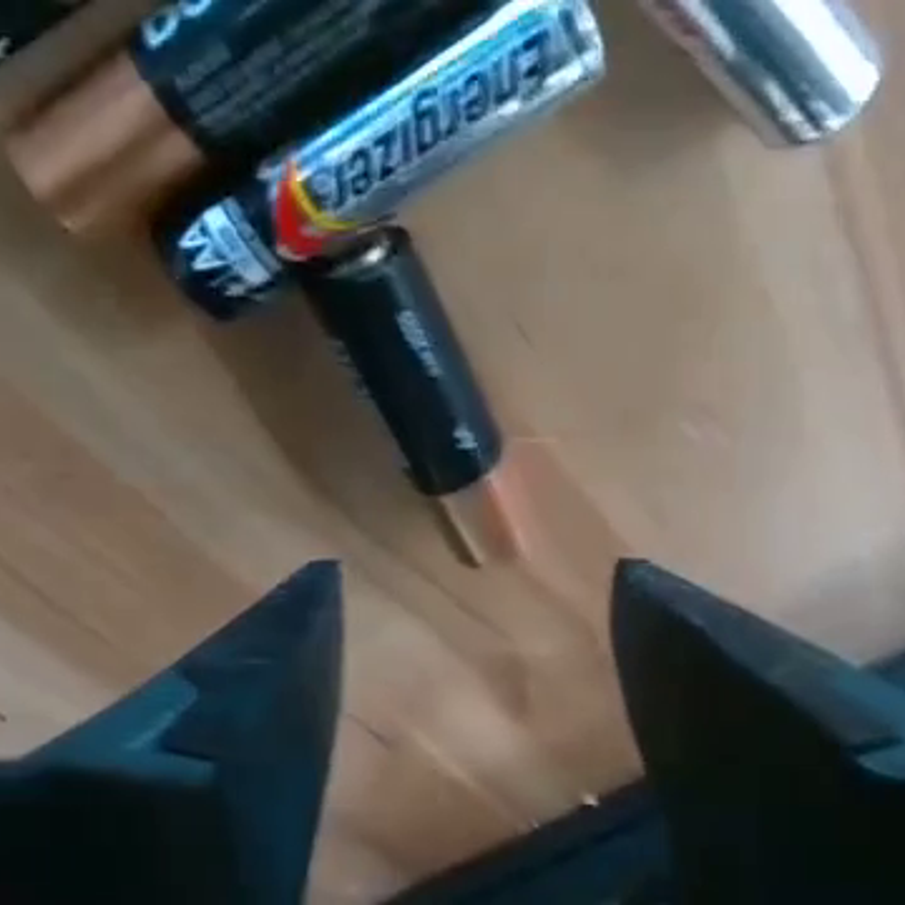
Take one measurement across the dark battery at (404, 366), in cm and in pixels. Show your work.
Actual span ≈ 1.4 cm
Endpoints: (362, 387), (457, 340)
Apparent span = √((457 - 362)² + (387 - 340)²) = 106 px
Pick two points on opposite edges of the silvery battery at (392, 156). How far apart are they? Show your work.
Actual span ≈ 1.1 cm
Endpoints: (360, 108), (415, 192)
Apparent span = √((415 - 360)² + (192 - 108)²) = 100 px
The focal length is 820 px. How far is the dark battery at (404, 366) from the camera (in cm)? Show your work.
Distance = focal length × actual span / apparent span = 820 × 1.4 / 106 = 10.8 cm
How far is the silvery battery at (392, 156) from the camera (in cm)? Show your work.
Distance = focal length × actual span / apparent span = 820 × 1.1 / 100 = 9.0 cm
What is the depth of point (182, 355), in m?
0.11
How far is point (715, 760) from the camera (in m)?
0.08
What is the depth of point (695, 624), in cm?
8.3
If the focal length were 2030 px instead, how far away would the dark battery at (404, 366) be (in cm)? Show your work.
Distance = focal length × actual span / apparent span = 2030 × 1.4 / 106 = 26.8 cm
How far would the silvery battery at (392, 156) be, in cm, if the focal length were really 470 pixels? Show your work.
Distance = focal length × actual span / apparent span = 470 × 1.1 / 100 = 5.2 cm
